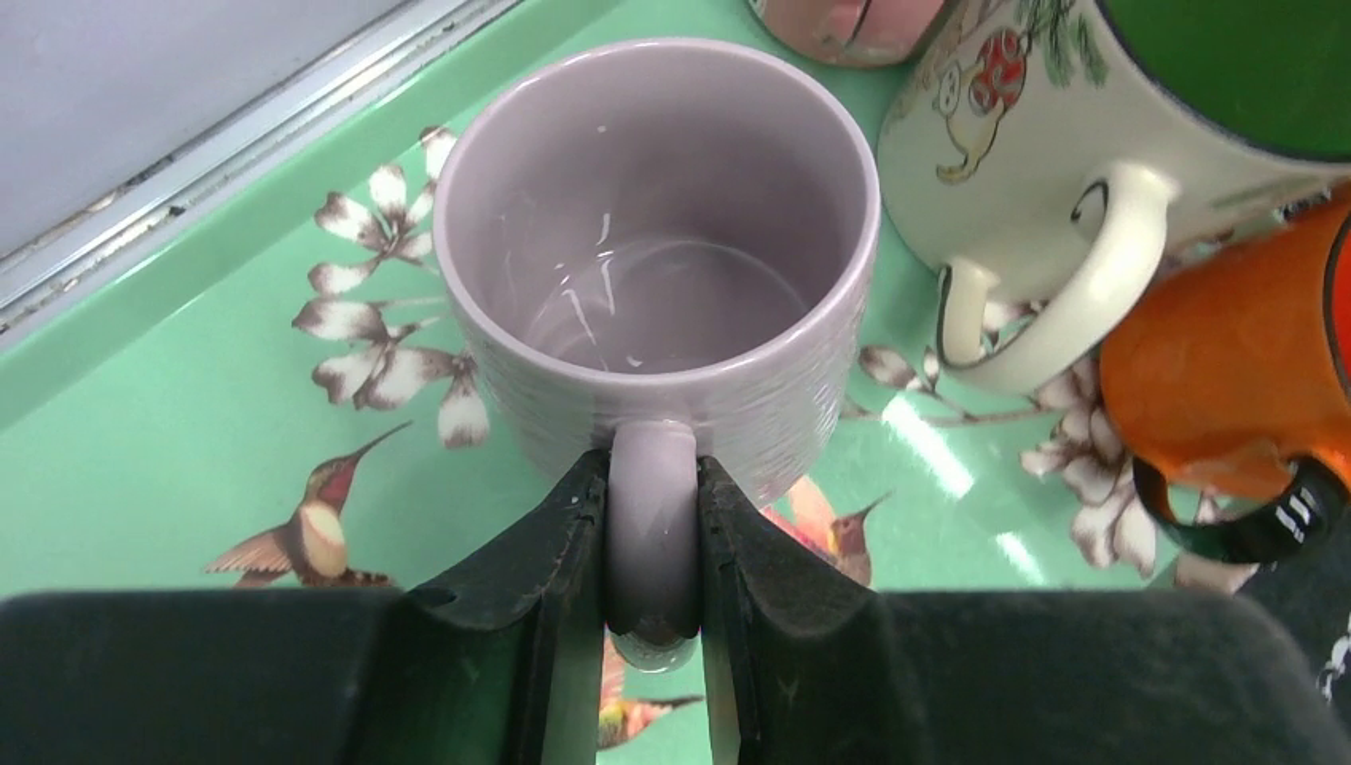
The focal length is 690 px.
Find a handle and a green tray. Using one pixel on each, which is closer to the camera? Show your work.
Handle: at (653, 470), depth ≈ 12.0 cm
Green tray: at (171, 421), depth ≈ 22.0 cm
Depths: 12.0 < 22.0
Answer: handle
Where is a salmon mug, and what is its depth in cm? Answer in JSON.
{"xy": [1225, 354], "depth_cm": 19.5}
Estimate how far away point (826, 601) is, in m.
0.07
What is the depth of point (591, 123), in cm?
15.6
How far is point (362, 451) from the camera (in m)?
0.22
